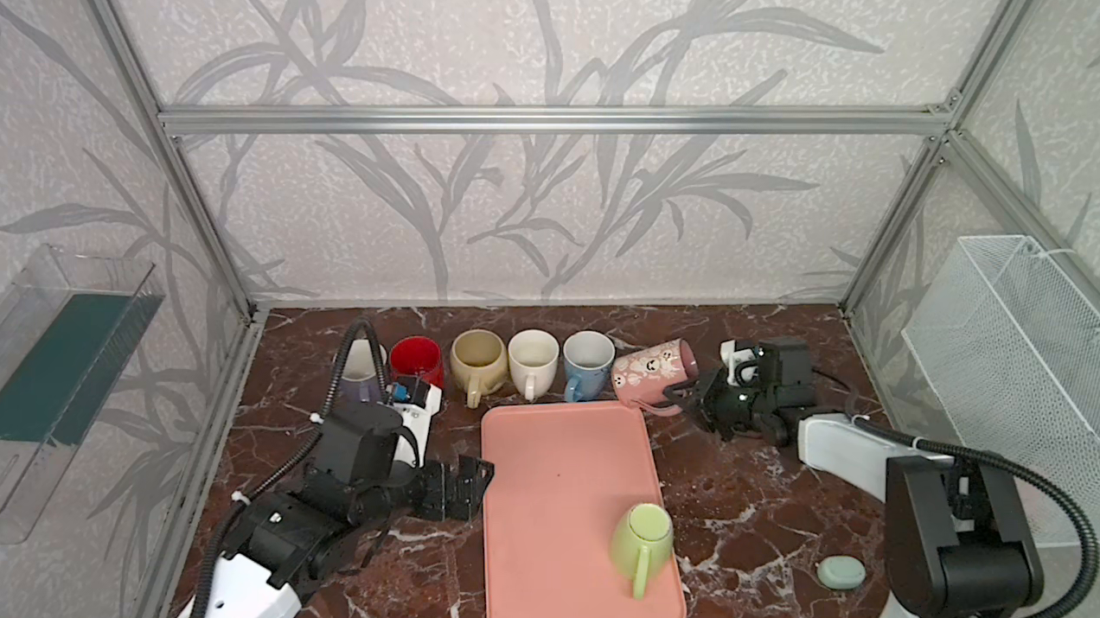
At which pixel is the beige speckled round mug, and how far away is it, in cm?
(475, 357), 110.6 cm
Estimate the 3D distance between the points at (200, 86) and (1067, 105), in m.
1.17
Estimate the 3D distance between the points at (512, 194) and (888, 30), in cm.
59.5
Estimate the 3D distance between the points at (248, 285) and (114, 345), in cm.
55.3
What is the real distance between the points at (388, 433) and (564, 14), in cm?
65.0
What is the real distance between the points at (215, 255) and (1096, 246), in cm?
128.9
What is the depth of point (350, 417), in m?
0.55
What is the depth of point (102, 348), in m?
0.68
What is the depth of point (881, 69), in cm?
93.1
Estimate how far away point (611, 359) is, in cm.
102.7
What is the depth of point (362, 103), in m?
0.96
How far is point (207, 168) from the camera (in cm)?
103.7
